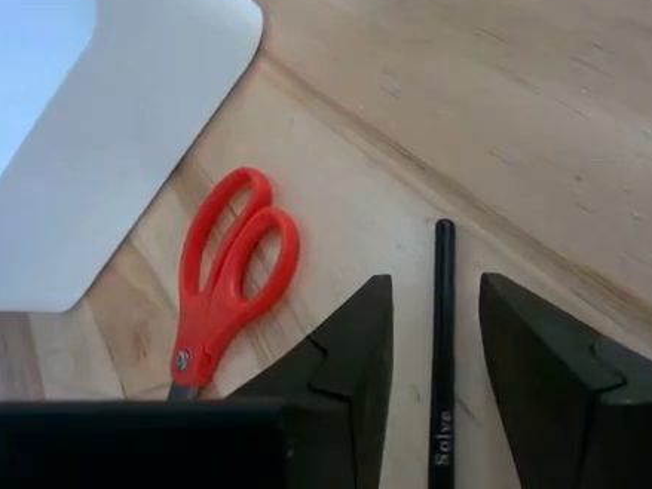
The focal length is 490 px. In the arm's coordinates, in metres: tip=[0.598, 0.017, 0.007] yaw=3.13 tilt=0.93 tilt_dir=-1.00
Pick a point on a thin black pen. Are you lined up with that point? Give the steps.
Thin black pen: pixel (440, 327)
Where the gripper would land if lowered straight down: (475, 309)
Offset right in the picture ≈ -0.008 m
Offset up in the picture ≈ -0.004 m
Picture right, in the arm's axes = (cos(yaw), sin(yaw)) = (cos(3.13), sin(3.13)) = (-1.000, 0.012)
Picture up, in the arm's axes = (-sin(yaw), cos(yaw)) = (-0.012, -1.000)
Move = offset right · picture right + offset up · picture up = -0.008 · (-1.000, 0.012) + (-0.004) · (-0.012, -1.000) = (0.008, 0.004) m
New position = tip + move = (0.598, 0.017) + (0.008, 0.004) = (0.606, 0.021) m
Length of the move = √(0.008² + 0.004²) = 0.009 m
Lined up (within 0.02 m)? 0.009 < 0.02, so yes
